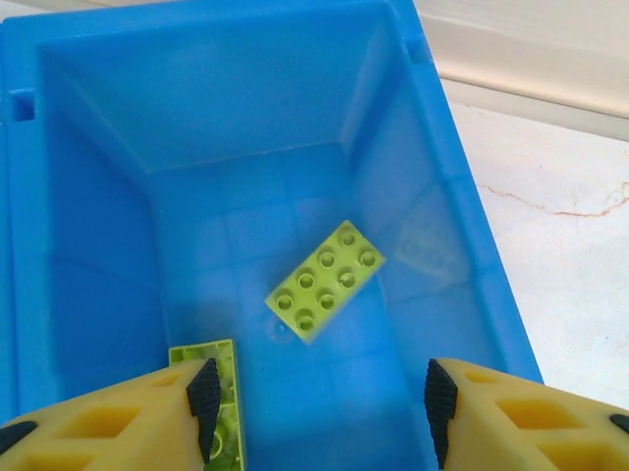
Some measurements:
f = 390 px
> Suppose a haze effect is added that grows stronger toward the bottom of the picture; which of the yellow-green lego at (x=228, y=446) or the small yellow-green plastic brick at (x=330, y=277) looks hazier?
the yellow-green lego
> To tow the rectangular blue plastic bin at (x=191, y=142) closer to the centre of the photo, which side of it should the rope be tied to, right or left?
right
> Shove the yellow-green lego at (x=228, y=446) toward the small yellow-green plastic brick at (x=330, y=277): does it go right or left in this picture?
right
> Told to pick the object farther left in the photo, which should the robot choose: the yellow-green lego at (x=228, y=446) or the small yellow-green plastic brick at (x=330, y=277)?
the yellow-green lego
